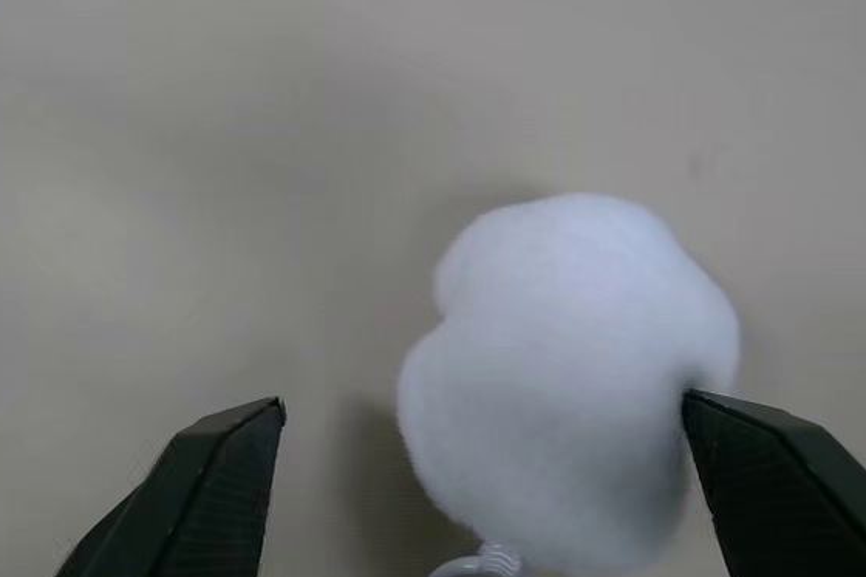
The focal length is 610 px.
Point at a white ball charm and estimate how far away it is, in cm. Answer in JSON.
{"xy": [563, 382], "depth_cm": 9.2}
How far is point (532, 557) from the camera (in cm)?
9.6
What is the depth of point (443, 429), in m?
0.092
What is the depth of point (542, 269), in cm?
10.1
